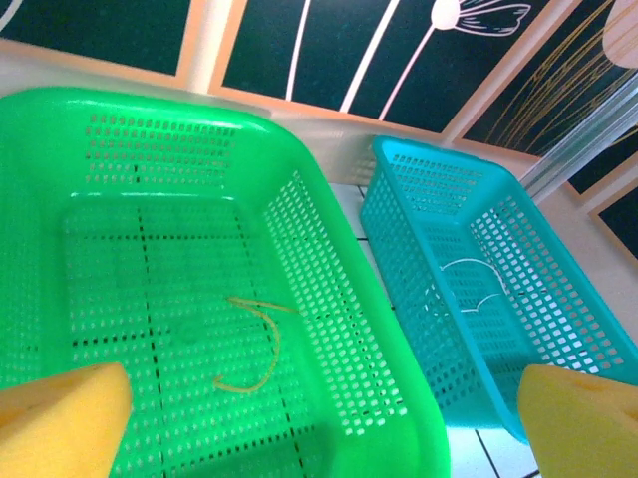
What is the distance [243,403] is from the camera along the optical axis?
1.036 feet

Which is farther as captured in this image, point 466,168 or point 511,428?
point 466,168

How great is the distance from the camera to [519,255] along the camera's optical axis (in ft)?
1.783

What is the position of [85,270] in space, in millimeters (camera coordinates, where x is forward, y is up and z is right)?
(324, -24, -192)

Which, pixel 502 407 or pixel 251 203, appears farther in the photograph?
pixel 251 203

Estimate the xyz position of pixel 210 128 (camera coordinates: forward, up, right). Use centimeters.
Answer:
(38.1, 10.9, -10.3)

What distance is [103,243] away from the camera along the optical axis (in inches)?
13.61

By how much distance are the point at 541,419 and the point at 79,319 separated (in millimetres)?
316

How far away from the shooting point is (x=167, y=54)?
341 mm

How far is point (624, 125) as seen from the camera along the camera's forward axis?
59.2 centimetres

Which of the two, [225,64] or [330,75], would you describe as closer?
[225,64]

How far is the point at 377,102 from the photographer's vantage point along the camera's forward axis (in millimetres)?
460

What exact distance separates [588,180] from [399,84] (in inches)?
16.31

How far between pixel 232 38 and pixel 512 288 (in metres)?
0.467

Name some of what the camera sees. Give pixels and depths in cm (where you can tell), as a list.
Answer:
- green basket (329, 209): 36.2 cm
- yellowish cable (277, 345)
- teal basket (399, 164)
- whitish cable (462, 260)

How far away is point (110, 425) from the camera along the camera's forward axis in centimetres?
8.7

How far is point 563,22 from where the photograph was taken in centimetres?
44.5

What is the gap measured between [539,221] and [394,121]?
243mm
